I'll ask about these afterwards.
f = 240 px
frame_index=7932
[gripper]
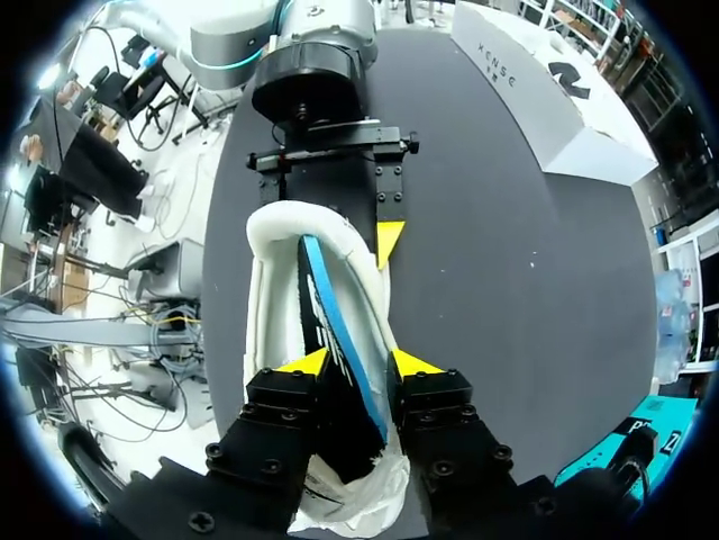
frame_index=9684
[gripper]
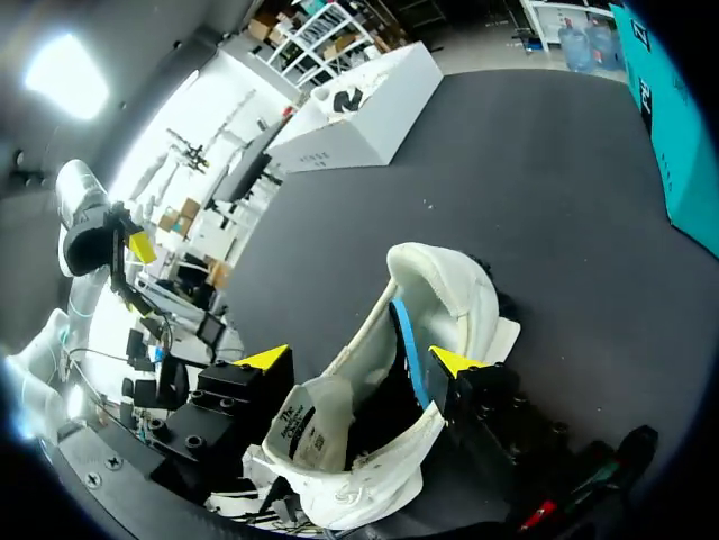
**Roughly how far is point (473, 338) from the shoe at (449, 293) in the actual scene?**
~30 millimeters.

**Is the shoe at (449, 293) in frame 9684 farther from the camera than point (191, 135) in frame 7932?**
No.

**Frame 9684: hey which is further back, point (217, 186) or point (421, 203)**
Point (217, 186).

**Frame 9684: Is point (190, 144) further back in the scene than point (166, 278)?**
No.

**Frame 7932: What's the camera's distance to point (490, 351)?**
~183 millimeters.

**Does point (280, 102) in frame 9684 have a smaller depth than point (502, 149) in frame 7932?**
No.

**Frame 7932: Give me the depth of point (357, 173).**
~227 millimeters.

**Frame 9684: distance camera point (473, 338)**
~110 millimeters.

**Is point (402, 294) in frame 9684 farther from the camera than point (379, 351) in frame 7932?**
Yes.

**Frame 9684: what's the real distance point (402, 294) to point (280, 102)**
~5204 millimeters.

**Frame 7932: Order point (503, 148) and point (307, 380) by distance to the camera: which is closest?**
Point (307, 380).

